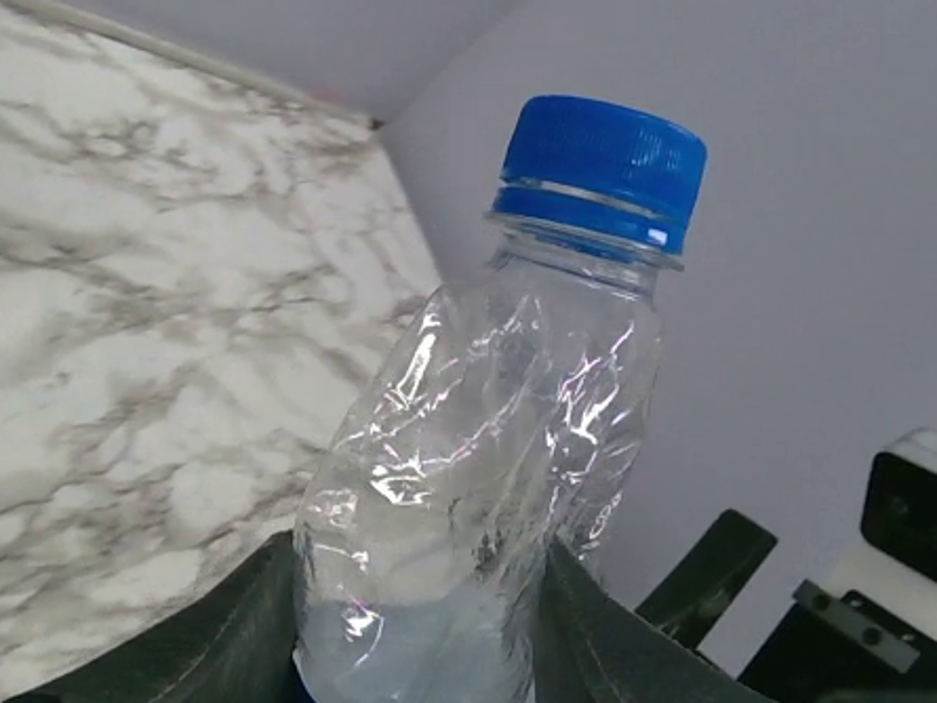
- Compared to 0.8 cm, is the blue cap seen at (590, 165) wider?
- Yes.
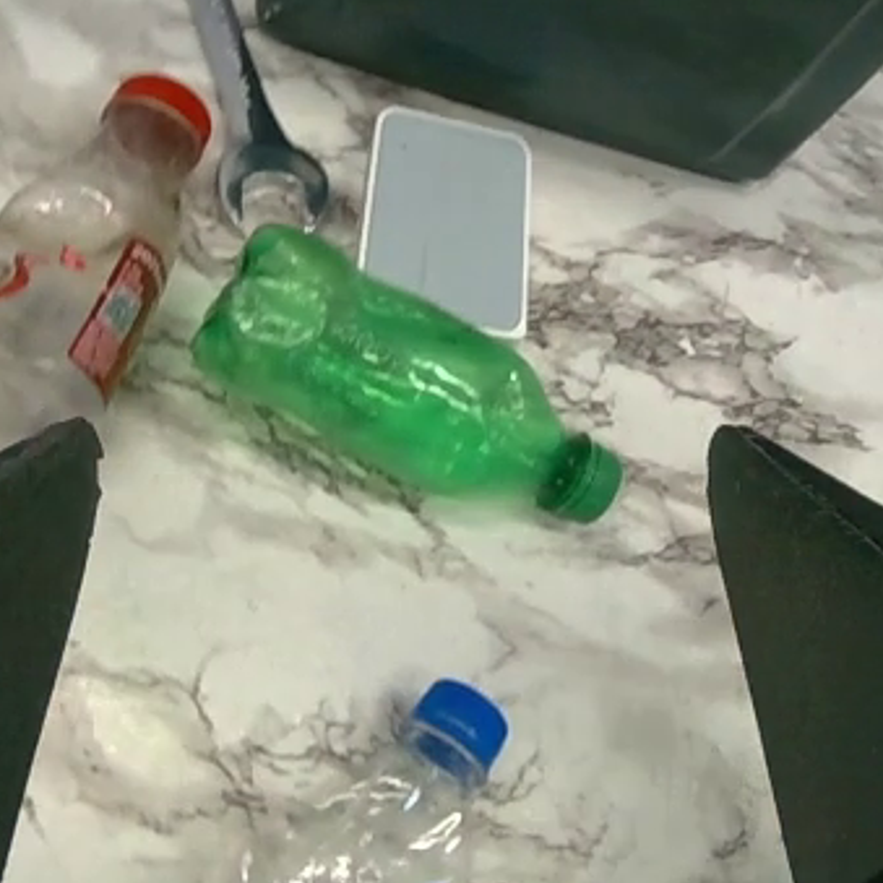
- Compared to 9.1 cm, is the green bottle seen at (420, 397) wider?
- No.
